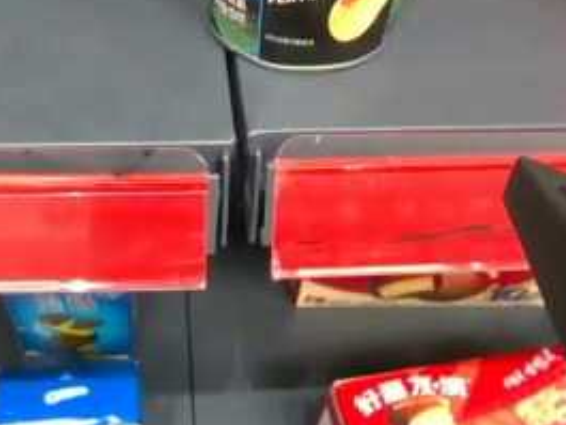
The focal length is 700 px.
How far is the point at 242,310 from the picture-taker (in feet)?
2.01

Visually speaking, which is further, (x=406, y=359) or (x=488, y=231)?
(x=406, y=359)

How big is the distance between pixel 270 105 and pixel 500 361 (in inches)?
13.68

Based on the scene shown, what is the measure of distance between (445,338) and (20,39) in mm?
483

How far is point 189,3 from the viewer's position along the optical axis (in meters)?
0.25

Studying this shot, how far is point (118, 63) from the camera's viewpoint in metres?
0.23

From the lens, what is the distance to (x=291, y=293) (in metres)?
0.62

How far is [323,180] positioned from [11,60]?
111 mm

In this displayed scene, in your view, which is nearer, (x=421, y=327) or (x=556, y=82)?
(x=556, y=82)

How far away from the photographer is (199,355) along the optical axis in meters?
0.58

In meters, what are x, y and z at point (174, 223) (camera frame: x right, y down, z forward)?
(-0.034, 0.003, 0.212)

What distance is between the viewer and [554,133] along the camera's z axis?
0.23 metres

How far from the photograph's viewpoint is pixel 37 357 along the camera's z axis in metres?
0.56

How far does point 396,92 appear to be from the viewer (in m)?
0.23

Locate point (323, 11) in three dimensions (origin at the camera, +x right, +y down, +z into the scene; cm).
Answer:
(1.2, -6.1, 21.4)

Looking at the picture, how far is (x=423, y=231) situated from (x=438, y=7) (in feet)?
0.29

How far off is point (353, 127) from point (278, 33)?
3.8 centimetres

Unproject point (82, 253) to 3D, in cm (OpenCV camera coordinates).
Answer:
(-6.3, 1.3, 21.1)

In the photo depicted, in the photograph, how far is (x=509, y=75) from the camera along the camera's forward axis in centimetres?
24.1
